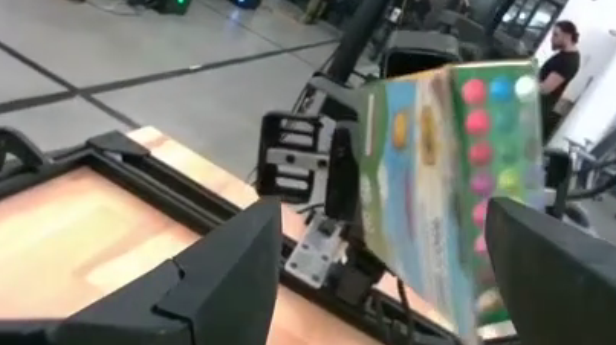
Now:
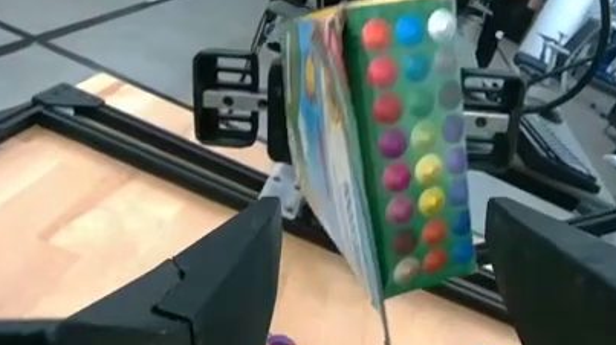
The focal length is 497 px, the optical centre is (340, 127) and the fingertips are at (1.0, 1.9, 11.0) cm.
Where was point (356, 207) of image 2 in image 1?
[447, 240]
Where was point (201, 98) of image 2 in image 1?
[265, 154]
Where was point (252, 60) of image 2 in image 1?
[315, 123]
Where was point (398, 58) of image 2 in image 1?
[491, 113]
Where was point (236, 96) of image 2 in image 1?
[298, 155]
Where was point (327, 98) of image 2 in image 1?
[422, 145]
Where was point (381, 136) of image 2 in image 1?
[474, 177]
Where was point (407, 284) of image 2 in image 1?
[488, 316]
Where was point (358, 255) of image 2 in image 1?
[442, 287]
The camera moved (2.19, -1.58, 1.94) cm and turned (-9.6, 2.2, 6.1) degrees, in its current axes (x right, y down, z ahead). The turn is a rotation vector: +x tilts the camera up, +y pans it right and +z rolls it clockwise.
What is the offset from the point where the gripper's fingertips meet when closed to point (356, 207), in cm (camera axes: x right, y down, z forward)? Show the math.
In image 1: (447, 240)
Lens distortion: small
Corrected for the turn = (447, 240) rotated by (9.6, -2.2, -6.1) degrees = (432, 144)
Parallax in x = 432 - 356 = 76 px
Pixels from centre = 432 - 340 = 92 px
Depth = (focal length × move right - pixels from centre × move ahead) / parallax = (497 × 2.19 - 92 × 1.94) / 76 = (1088.43 - 178.48) / 76 = 909.95 / 76 = 12.0 cm
Right of the camera = (x - centre x) × depth / focal length = (356 - 340) × 12.0 / 497 = 0.4 cm
Down from the camera = (y - centre y) × depth / focal length = (207 - 127) × 12.0 / 497 = 1.9 cm
From the fingertips = (right, down, depth) - fingertips = (0.4, 1.9, 12.0) - (1.0, 1.9, 11.0) = (-0.6, 0.0, 1.0) cm
Between the fingers? maybe
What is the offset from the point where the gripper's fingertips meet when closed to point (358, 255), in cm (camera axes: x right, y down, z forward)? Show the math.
In image 1: (442, 287)
Lens distortion: small
Corrected for the turn = (442, 287) rotated by (9.6, -2.2, -6.1) degrees = (430, 188)
Parallax in x = 430 - 358 = 72 px
Pixels from centre = 430 - 340 = 90 px
Depth = (focal length × move right - pixels from centre × move ahead) / parallax = (497 × 2.19 - 90 × 1.94) / 72 = (1088.43 - 174.6) / 72 = 913.83 / 72 = 12.7 cm
Right of the camera = (x - centre x) × depth / focal length = (358 - 340) × 12.7 / 497 = 0.5 cm
Down from the camera = (y - centre y) × depth / focal length = (255 - 127) × 12.7 / 497 = 3.3 cm
From the fingertips = (right, down, depth) - fingertips = (0.5, 3.3, 12.7) - (1.0, 1.9, 11.0) = (-0.5, 1.4, 1.7) cm
Between the fingers? no
